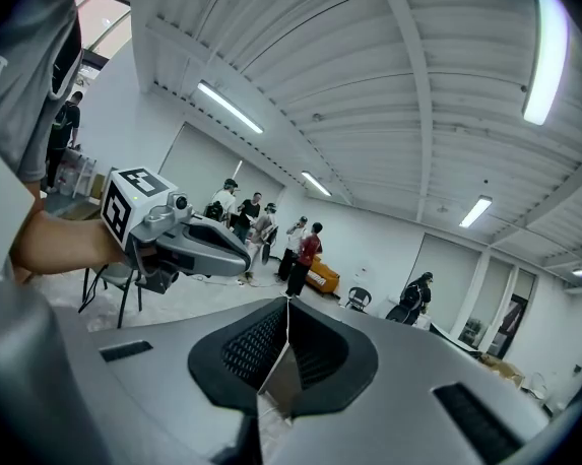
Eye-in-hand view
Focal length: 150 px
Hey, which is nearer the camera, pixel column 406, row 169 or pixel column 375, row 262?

pixel column 406, row 169

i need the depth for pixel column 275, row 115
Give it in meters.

1.94 m

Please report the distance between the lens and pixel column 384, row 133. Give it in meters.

1.47 m

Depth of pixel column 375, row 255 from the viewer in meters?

3.62 m

